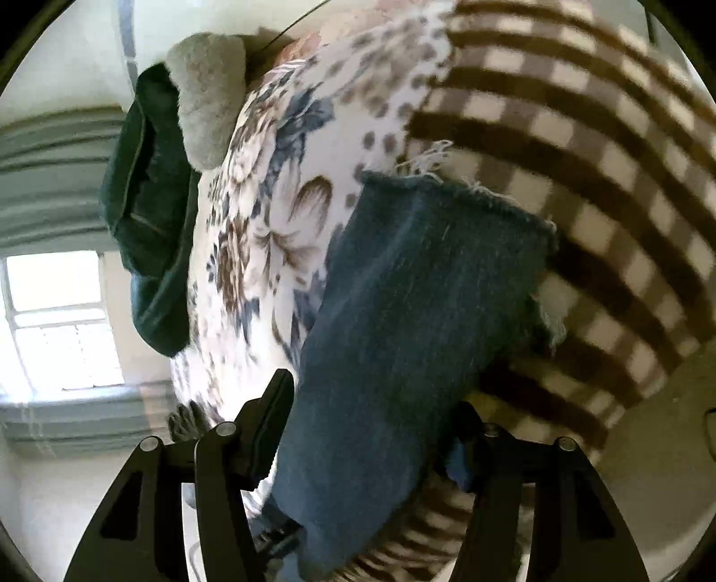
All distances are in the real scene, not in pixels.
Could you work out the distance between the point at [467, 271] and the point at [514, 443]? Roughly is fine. Approximately 7 centimetres.
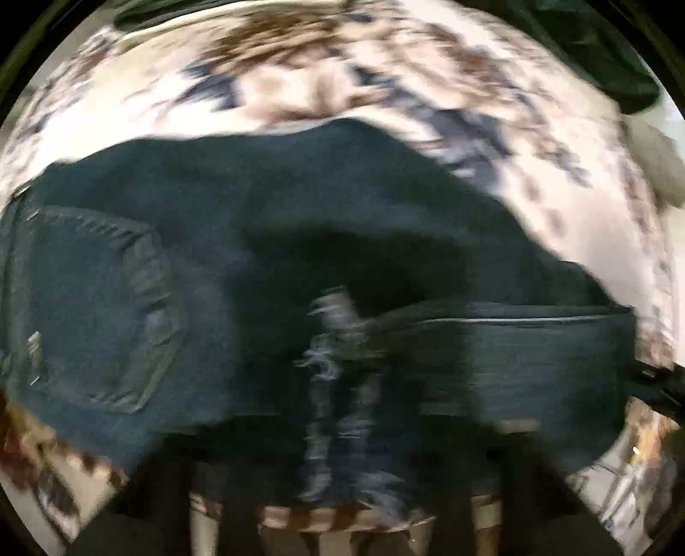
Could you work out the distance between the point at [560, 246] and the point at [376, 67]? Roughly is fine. Approximately 23 centimetres.
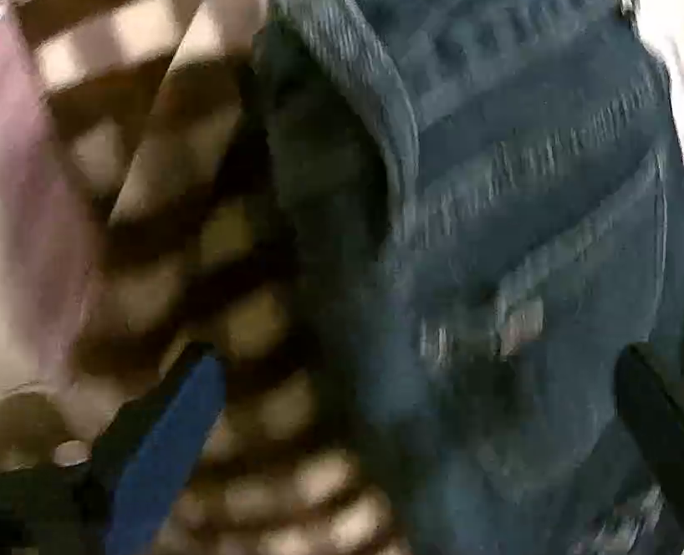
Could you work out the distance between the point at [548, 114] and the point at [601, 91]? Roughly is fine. Approximately 3 centimetres.
